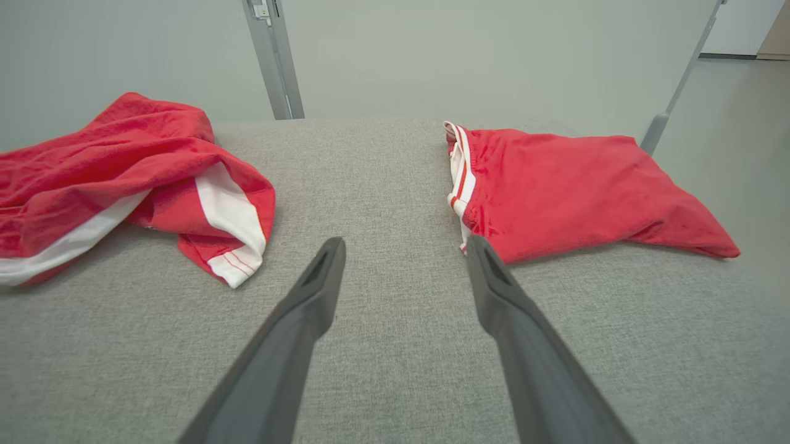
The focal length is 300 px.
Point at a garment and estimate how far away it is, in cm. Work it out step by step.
Location: (555, 195)
Edge pixels: (452, 190), (708, 211)
Size in the image = sqrt((708 - 452)**2 + (211 - 190)**2) = 257 px
Actual size ~ 20.5 cm
Distance = focal length * actual size / size in the image = 300 * 20.5 / 257 = 23.9 cm
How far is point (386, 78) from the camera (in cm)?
63.2
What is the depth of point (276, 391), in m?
0.061
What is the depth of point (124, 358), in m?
0.165
